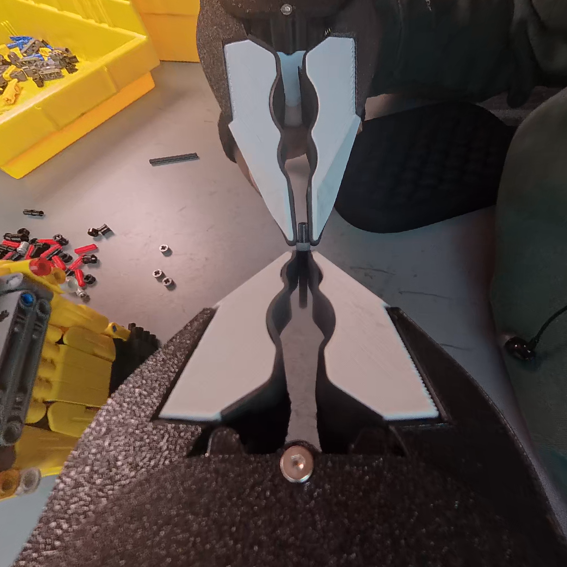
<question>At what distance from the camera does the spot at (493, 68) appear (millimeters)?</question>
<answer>241 millimeters</answer>
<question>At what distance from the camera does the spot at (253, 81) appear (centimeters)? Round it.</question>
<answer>14 centimeters</answer>
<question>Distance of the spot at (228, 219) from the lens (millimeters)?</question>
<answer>254 millimeters</answer>
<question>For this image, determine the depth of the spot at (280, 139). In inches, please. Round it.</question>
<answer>5 inches</answer>
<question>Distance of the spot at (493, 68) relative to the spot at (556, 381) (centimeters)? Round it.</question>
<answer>27 centimeters</answer>
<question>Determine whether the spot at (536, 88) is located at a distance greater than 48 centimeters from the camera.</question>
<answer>no</answer>
